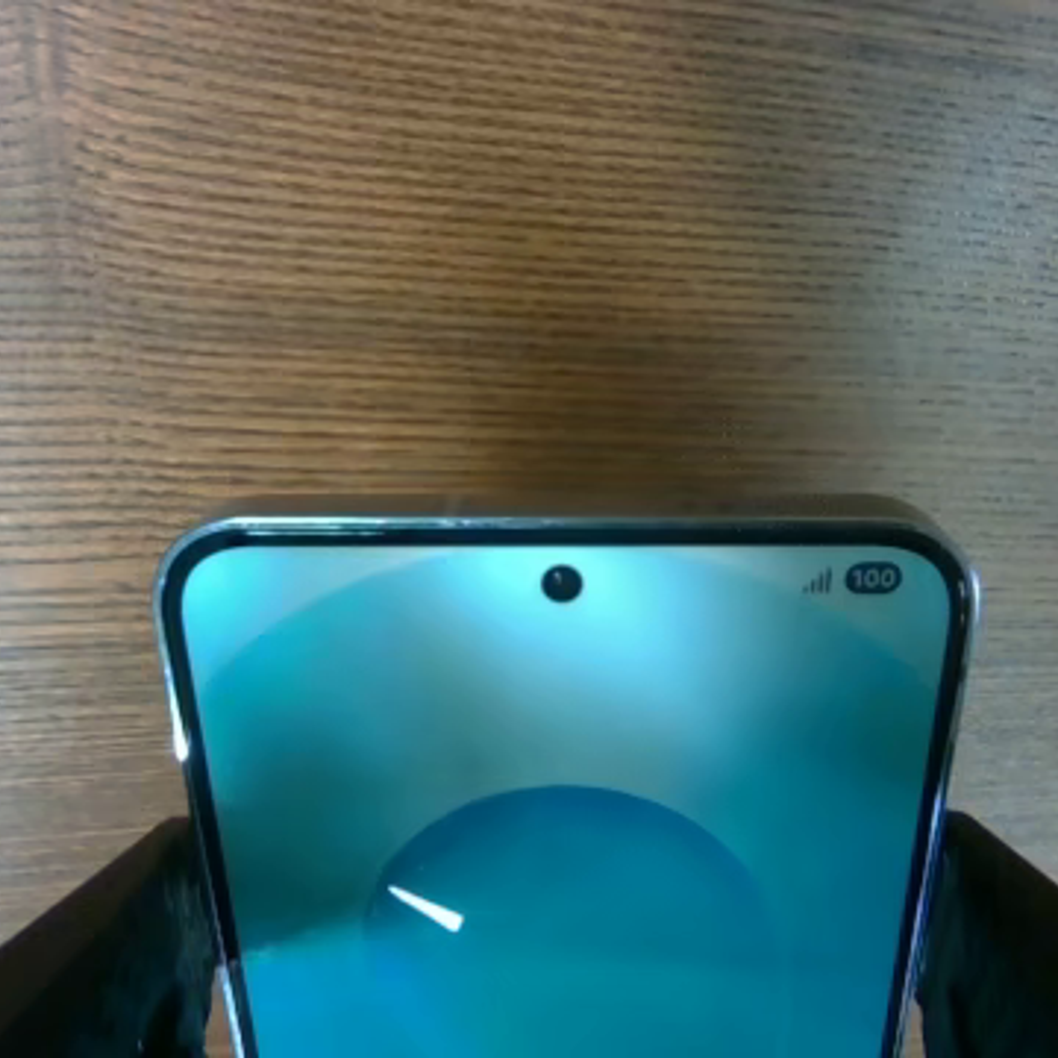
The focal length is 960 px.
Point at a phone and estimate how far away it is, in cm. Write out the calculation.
Position in the image: (568, 730)
Edge pixels: (186, 778), (944, 778)
Size in the image = 944 - 186 = 758 px
True size ≈ 7.0 cm
Distance from the camera = focal length × true size / size in the image = 960 × 7.0 / 758 = 8.9 cm
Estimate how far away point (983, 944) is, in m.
0.081
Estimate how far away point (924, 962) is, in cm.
9.5
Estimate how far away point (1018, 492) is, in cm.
18.8
